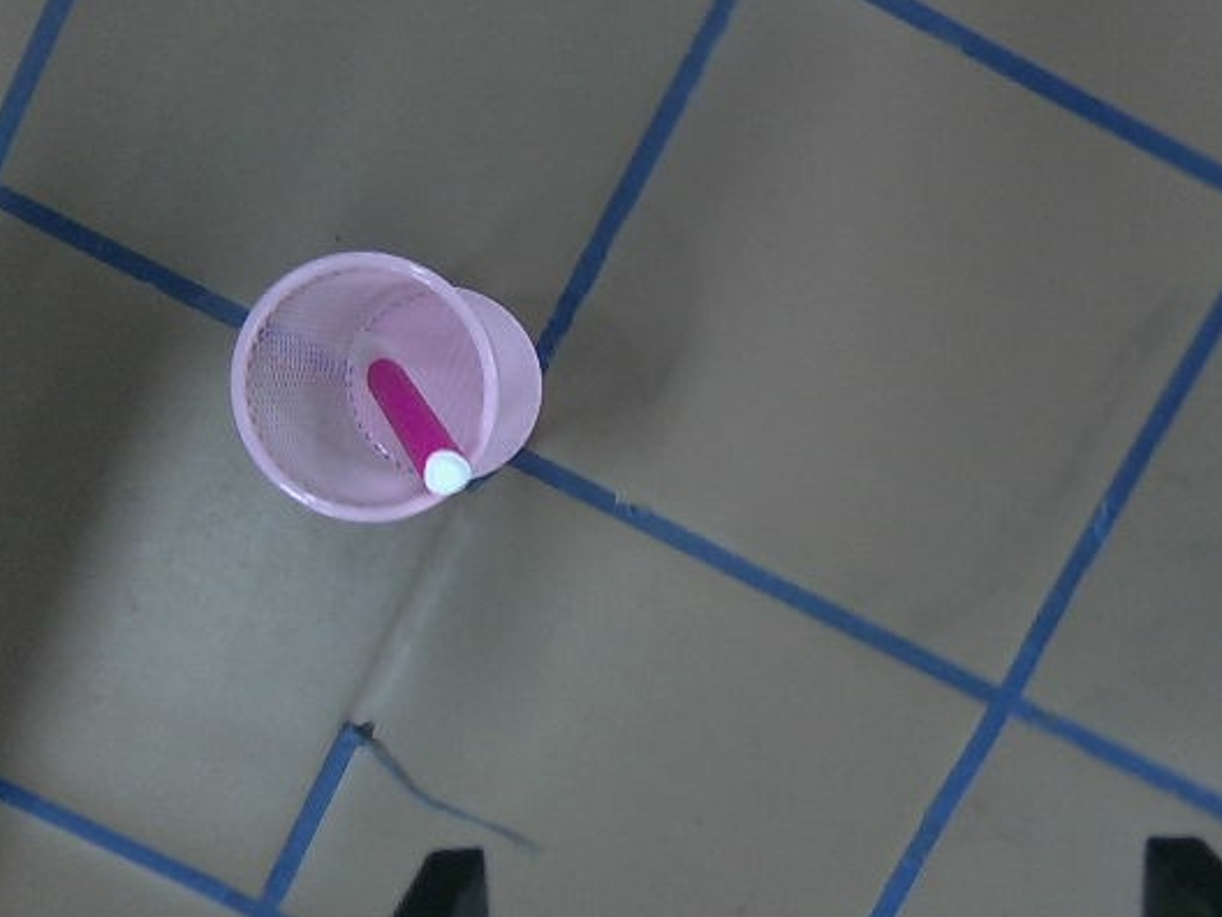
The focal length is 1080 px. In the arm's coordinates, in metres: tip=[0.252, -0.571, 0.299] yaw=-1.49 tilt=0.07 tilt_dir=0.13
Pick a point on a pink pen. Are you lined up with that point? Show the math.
Pink pen: pixel (443, 468)
Where the gripper would land: (762, 582)
Gap right in the image: about -0.103 m
Gap up in the image: about 0.055 m
Image right, in the arm's axes = (cos(yaw), sin(yaw)) = (cos(-1.49), sin(-1.49)) = (0.081, -0.997)
Image up, in the arm's axes = (-sin(yaw), cos(yaw)) = (0.997, 0.081)
Move = gap right * image right + gap up * image up = -0.103 * (0.081, -0.997) + 0.055 * (0.997, 0.081) = (0.046, 0.107) m
Goal = tip + move = (0.252, -0.571) + (0.046, 0.107) = (0.298, -0.464) m
Length of the move = sqrt(0.046^2 + 0.107^2) = 0.116 m
Lined up (within 0.02 m)? 0.116 >= 0.02, so no
